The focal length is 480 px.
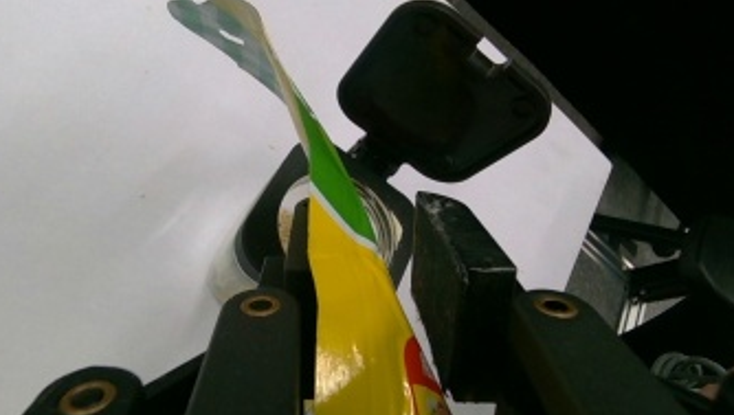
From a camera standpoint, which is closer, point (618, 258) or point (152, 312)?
point (152, 312)

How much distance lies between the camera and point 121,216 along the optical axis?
24.6 cm

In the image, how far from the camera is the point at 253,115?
0.30 metres

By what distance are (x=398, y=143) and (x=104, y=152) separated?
0.16 m

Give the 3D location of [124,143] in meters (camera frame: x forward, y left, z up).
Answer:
(0.259, 0.137, 0.036)

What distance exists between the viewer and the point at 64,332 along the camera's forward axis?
21.5cm

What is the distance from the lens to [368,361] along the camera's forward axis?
76 mm

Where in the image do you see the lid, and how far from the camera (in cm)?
(440, 88), 19.1 cm

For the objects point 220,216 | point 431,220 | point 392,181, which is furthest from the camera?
point 392,181

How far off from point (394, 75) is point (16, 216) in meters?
0.20

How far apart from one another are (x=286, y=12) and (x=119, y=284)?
0.735 ft

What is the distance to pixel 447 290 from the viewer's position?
0.283ft

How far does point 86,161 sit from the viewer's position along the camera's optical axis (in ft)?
0.81

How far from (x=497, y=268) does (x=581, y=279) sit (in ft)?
4.68

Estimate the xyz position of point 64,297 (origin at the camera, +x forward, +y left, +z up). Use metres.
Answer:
(0.220, 0.149, -0.044)

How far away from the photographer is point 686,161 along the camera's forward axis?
1213 mm

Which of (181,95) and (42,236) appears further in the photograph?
(181,95)

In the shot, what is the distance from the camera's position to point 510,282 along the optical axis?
80 millimetres

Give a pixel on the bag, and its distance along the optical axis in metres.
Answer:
[359,326], 0.082 metres
